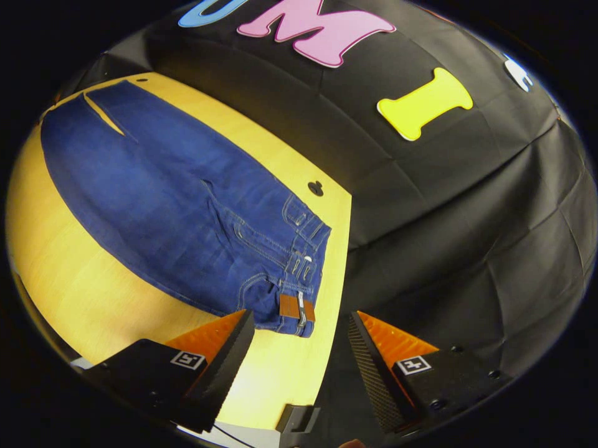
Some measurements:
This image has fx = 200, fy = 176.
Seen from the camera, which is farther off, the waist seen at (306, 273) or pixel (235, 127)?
pixel (235, 127)
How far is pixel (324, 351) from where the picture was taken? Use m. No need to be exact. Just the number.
0.26
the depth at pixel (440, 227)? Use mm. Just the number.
538
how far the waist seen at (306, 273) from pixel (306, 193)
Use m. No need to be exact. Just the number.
0.24
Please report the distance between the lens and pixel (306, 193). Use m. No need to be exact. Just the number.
0.49
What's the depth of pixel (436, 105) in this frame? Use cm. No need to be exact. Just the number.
31
